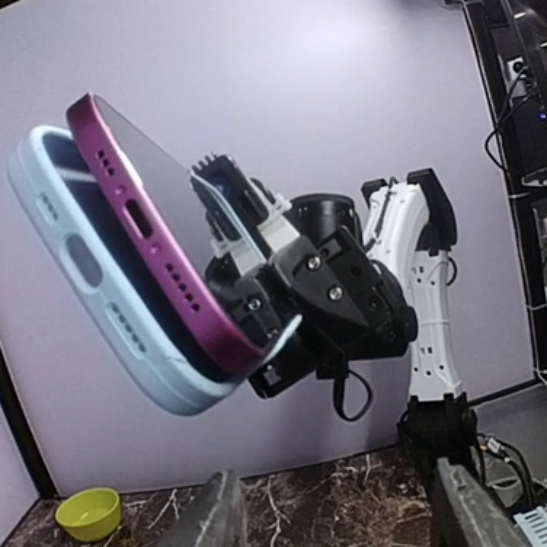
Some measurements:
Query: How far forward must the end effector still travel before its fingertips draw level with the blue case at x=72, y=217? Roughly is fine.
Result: 2 centimetres
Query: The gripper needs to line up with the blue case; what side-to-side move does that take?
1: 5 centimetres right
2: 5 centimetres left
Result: 2: 5 centimetres left
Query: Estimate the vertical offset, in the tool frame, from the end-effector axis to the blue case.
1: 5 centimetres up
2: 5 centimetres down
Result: 1: 5 centimetres up
